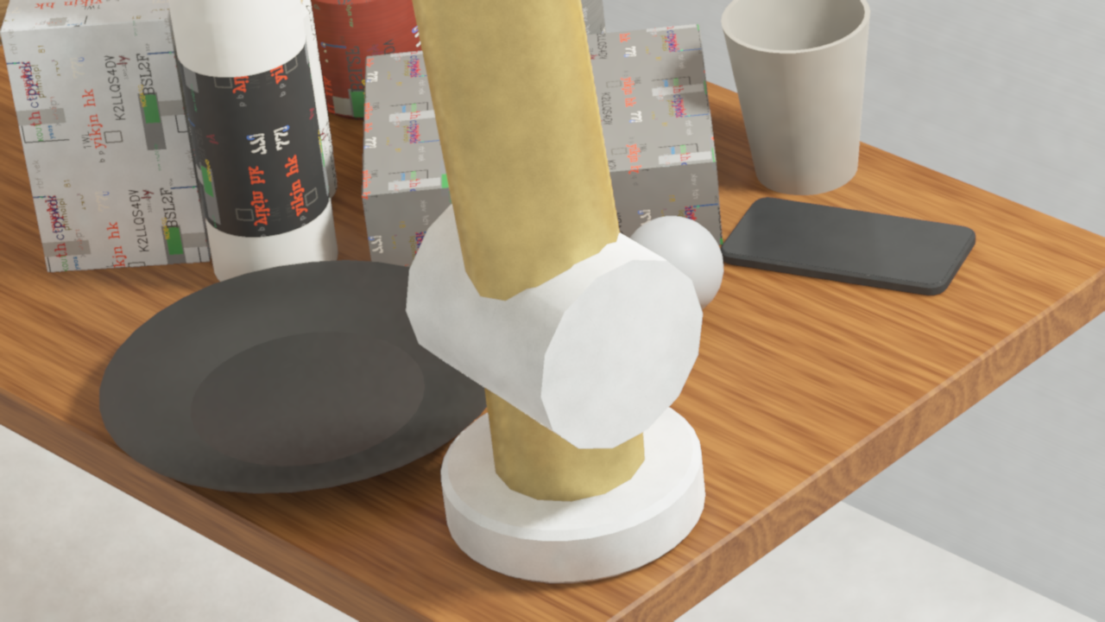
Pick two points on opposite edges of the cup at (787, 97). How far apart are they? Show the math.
Real size ≈ 7.5 cm
Opposite edges: (738, 97), (862, 97)
Size in the image = 862 - 738 = 124 px
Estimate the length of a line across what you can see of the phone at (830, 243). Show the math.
Real size ≈ 14.3 cm
Opposite edges: (733, 229), (962, 263)
Size in the image = √((962 - 733)² + (263 - 229)²) = 232 px
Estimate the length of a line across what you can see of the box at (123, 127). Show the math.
Real size ≈ 10.2 cm
Opposite edges: (23, 145), (187, 117)
Size in the image = √((187 - 23)² + (145 - 117)²) = 166 px
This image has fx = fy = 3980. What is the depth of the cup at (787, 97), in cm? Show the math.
Depth = focal length × real size / size in the image = 3980 × 7.5 / 124 = 240.7 cm
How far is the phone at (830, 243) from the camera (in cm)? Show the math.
Depth = focal length × real size / size in the image = 3980 × 14.3 / 232 = 245.3 cm
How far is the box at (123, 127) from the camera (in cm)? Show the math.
Depth = focal length × real size / size in the image = 3980 × 10.2 / 166 = 244.6 cm
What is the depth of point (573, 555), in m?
2.10
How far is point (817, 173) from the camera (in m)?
2.41
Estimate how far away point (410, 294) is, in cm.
211.0
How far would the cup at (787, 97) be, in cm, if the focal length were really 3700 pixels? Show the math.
Depth = focal length × real size / size in the image = 3700 × 7.5 / 124 = 223.8 cm
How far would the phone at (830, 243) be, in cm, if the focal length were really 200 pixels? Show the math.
Depth = focal length × real size / size in the image = 200 × 14.3 / 232 = 12.3 cm
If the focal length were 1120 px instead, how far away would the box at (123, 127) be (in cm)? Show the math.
Depth = focal length × real size / size in the image = 1120 × 10.2 / 166 = 68.8 cm
